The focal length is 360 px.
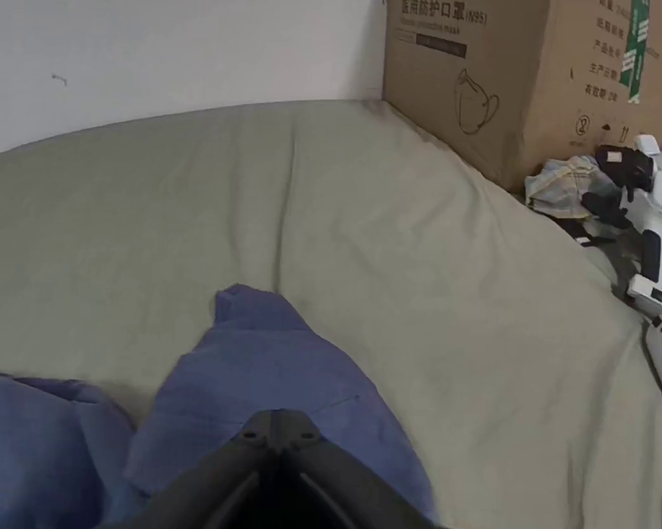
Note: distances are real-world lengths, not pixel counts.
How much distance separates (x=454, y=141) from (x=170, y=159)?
1.881 ft

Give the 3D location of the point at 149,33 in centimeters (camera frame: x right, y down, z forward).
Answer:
(-44.3, -59.8, 72.0)

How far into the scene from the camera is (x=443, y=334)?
32.7 centimetres

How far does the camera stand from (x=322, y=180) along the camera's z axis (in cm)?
55.1

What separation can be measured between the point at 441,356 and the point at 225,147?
546mm

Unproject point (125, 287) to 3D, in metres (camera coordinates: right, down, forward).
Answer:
(-0.217, 0.025, 0.342)

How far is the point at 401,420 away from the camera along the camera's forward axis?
0.259 meters

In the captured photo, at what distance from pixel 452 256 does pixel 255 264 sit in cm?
23.0

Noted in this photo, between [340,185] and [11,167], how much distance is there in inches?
30.81

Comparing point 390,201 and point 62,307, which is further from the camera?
point 390,201

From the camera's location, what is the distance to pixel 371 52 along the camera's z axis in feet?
3.065

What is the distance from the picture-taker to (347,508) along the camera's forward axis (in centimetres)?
6.4

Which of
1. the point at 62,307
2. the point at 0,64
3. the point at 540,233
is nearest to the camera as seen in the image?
the point at 62,307

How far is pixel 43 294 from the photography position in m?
0.320

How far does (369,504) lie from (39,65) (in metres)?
1.128

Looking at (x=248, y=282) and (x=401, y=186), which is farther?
(x=401, y=186)

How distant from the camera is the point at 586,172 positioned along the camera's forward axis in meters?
0.523

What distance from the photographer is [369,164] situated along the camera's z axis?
61.0 centimetres

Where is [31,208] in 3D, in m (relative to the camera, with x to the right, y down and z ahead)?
(-0.501, -0.098, 0.464)

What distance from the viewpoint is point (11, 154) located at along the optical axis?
0.693m

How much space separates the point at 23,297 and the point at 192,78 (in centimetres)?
75.0

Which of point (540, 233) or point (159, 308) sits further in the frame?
point (540, 233)

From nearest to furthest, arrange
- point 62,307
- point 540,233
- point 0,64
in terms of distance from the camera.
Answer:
point 62,307, point 540,233, point 0,64
